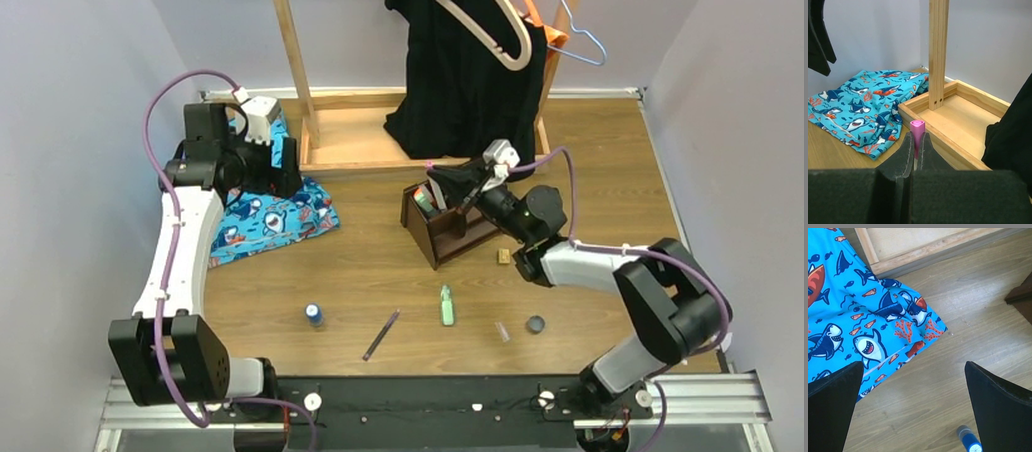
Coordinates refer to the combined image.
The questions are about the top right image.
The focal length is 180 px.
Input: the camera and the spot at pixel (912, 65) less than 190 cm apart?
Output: yep
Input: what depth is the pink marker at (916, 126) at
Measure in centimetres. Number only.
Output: 13.9
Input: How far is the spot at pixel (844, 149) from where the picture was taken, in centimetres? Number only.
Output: 44.1
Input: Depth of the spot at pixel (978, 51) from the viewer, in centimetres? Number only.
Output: 58.6
